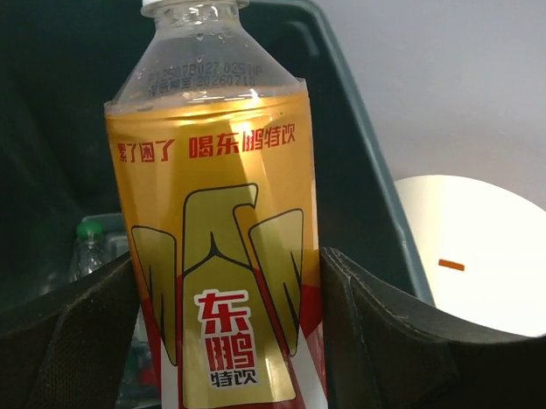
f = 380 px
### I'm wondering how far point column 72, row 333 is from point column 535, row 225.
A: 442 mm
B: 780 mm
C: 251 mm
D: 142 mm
A

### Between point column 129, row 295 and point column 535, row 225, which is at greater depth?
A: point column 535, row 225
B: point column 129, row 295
A

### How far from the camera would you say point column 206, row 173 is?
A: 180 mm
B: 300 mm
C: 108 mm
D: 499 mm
C

